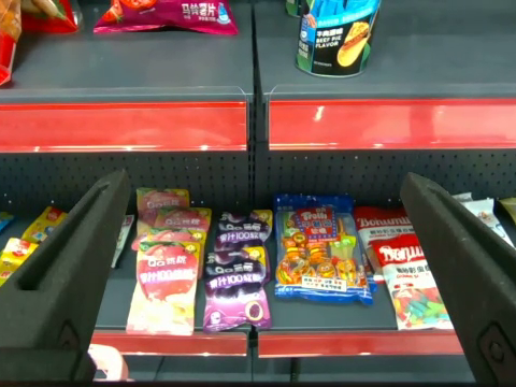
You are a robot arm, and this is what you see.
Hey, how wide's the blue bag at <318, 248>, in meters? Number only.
0.156

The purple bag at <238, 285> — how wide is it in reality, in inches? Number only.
4.6

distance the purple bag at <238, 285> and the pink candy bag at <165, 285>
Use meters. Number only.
0.125

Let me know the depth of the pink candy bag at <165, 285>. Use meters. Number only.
0.597

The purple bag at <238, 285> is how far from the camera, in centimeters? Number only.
60.4

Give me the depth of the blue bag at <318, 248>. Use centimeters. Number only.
63.9

